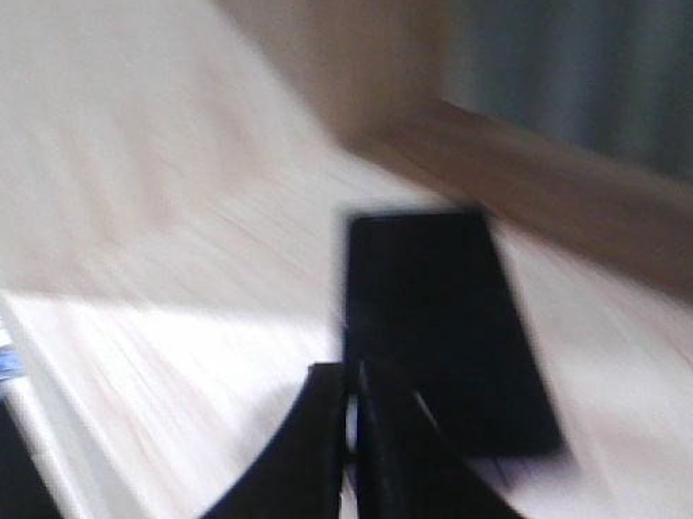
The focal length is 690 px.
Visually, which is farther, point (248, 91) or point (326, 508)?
point (248, 91)

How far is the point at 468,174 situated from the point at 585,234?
0.087 metres

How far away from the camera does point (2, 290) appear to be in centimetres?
33.2

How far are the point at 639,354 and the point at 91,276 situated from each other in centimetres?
25.4

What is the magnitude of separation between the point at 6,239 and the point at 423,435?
0.287 m

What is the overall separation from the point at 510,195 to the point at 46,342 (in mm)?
250

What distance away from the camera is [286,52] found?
39.1 centimetres

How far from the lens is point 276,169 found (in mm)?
415

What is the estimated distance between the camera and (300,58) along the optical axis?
0.399m

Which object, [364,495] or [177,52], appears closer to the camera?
[364,495]

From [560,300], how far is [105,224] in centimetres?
22.4

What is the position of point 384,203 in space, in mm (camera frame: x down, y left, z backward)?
(-32, -22, -393)

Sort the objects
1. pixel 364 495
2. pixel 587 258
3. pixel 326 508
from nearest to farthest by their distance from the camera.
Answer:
pixel 326 508 < pixel 364 495 < pixel 587 258

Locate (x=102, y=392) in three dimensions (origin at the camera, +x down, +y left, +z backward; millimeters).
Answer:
(53, 97, -282)

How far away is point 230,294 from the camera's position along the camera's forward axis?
33.6cm

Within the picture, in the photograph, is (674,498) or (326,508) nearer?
(326,508)

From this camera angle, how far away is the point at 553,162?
16.82 inches

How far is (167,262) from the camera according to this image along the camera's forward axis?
35.8 centimetres

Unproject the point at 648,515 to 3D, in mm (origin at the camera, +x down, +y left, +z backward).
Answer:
(83, -98, -229)

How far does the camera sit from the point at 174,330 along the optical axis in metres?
0.317

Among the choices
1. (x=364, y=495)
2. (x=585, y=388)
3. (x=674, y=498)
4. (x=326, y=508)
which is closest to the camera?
(x=326, y=508)

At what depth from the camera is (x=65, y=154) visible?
32.5 centimetres

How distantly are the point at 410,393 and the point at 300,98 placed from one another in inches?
12.99
